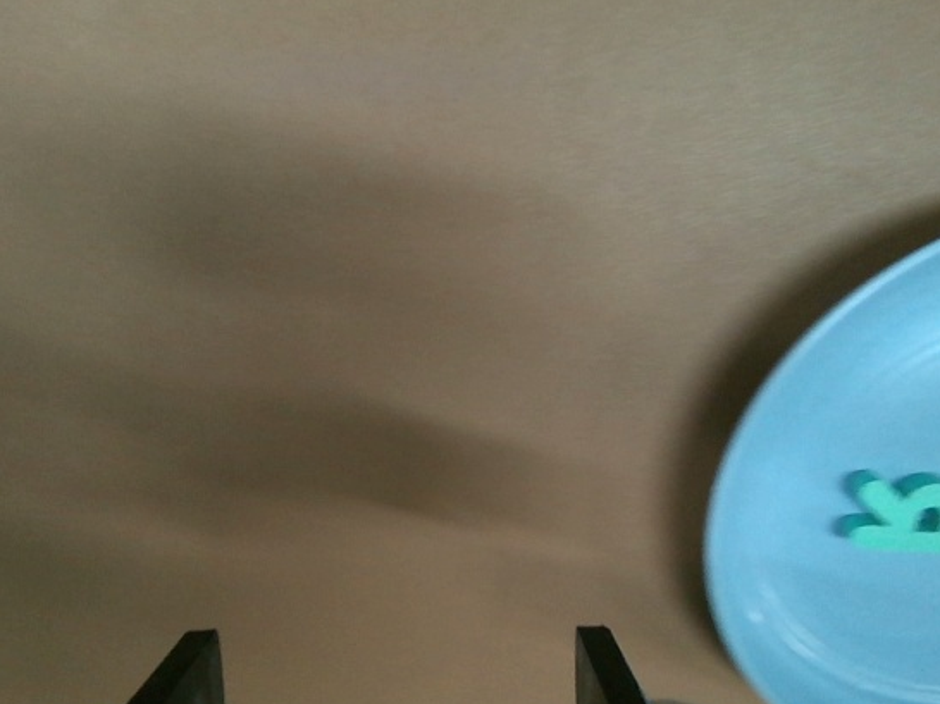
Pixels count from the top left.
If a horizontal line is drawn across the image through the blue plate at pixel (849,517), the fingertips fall below it.
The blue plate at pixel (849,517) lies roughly 6.1 in from the fingertips.
